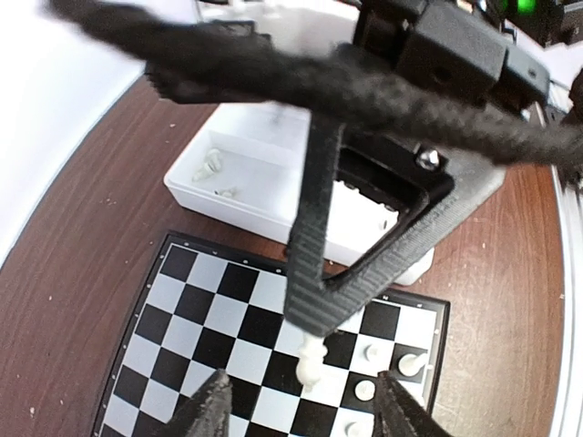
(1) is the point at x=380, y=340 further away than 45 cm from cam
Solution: No.
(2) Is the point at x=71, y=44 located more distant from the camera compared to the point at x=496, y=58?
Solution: Yes.
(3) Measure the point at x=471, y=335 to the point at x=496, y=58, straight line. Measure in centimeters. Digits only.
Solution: 25.9
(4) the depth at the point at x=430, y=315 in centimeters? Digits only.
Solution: 24.3
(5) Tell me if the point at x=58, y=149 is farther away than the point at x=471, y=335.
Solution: Yes.
